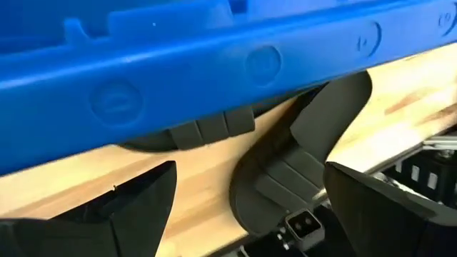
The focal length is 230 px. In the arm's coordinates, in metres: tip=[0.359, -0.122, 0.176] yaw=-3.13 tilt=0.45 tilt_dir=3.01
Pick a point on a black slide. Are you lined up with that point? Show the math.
Black slide: at (276, 183)
Spot straight below the gripper: (182, 102)
Gap right in the image ≈ 0.083 m
Gap up in the image ≈ -0.089 m
Image right, in the arm's axes = (cos(yaw), sin(yaw)) = (cos(-3.13), sin(-3.13)) = (-1.000, -0.012)
Image up, in the arm's axes = (-sin(yaw), cos(yaw)) = (0.012, -1.000)
Move = gap right * image right + gap up * image up = 0.083 * (-1.000, -0.012) + (-0.089) * (0.012, -1.000) = (-0.084, 0.088) m
Goal = tip + move = (0.359, -0.122) + (-0.084, 0.088) = (0.275, -0.034) m
Length of the move = sqrt((-0.084)^2 + 0.088^2) = 0.122 m
Lined up (within 0.02 m)? 0.122 >= 0.02, so no
